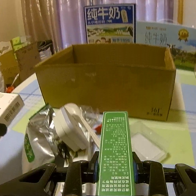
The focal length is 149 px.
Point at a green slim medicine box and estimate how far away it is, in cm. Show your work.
Location: (115, 151)
Endpoints: (99, 153), (132, 153)
Apparent size = 132 - 99 = 33 px
Real size ≈ 2.7 cm
Depth = focal length · real size / apparent size = 149 · 2.7 / 33 = 12.2 cm
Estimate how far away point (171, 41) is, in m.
0.526
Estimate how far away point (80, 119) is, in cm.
31.1
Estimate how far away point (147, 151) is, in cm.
27.5
